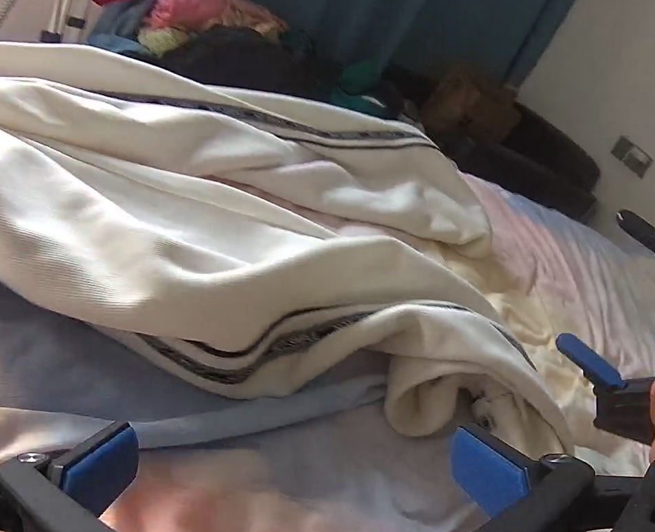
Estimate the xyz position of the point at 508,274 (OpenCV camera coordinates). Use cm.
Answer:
(25.3, 1.0, 68.7)

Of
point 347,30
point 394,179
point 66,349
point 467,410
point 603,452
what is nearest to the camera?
point 66,349

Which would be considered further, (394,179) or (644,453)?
(394,179)

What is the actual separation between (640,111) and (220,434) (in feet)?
6.239

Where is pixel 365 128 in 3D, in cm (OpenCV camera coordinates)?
(5.1, -18.2, 65.9)

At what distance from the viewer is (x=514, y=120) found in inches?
69.38

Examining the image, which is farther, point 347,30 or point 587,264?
point 347,30

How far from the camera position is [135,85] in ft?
1.569

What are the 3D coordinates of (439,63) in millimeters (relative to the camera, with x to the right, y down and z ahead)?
(448, -809, 1897)

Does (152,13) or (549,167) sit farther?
(549,167)

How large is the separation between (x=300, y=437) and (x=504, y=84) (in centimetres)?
214.6

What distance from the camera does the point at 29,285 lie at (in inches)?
8.58

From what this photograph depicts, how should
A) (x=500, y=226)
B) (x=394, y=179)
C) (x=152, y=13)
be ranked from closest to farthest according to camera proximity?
(x=394, y=179), (x=500, y=226), (x=152, y=13)

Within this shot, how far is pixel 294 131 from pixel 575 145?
5.147 feet

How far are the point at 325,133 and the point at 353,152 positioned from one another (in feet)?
0.141

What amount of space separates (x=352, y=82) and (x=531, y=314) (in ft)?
3.180

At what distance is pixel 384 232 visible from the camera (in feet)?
1.923

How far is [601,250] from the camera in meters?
1.051

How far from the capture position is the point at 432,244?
63.7 cm

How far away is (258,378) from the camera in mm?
284

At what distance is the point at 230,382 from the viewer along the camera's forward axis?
0.900ft

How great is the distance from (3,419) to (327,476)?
0.179 metres

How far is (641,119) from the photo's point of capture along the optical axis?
1.560m
